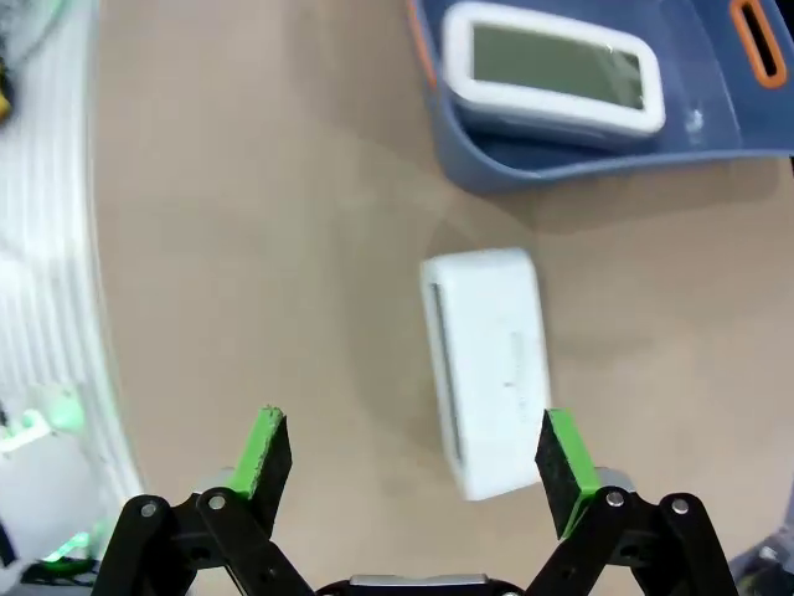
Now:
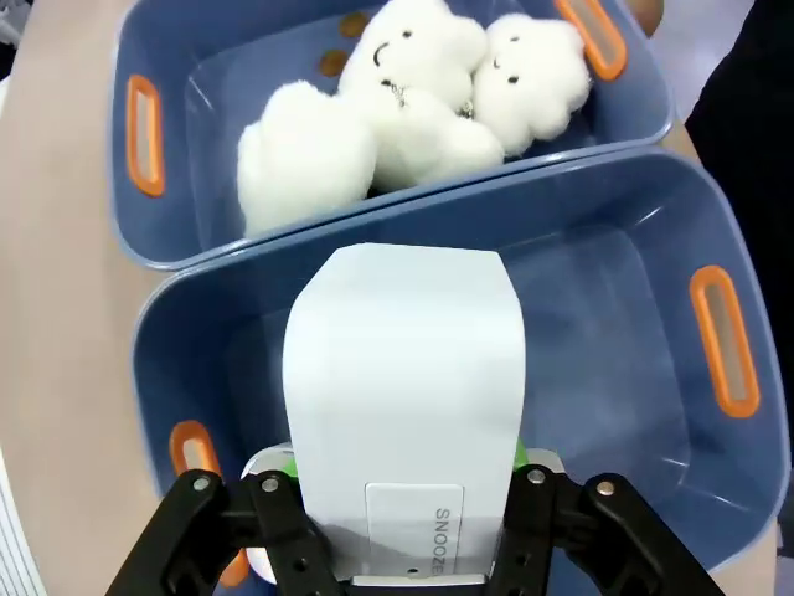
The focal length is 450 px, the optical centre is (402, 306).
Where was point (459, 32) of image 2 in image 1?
out of view
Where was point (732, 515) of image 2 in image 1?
[777, 141]
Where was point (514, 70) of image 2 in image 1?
out of view
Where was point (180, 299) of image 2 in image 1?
out of view
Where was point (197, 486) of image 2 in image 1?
on the gripper
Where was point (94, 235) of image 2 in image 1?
out of view
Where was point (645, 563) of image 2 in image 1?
on the gripper
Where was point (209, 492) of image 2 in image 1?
on the gripper
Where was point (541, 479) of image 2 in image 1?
on the gripper
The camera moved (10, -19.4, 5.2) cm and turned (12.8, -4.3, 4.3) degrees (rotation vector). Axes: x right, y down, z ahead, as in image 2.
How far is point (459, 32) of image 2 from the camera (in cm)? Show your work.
Match in image 1: out of view, so can't triangulate
Depth ≈ 21.7 cm
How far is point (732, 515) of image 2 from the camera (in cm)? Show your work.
Match in image 1: (777, 141)
Lens distortion: too large to triangulate
Depth ≈ 17.0 cm
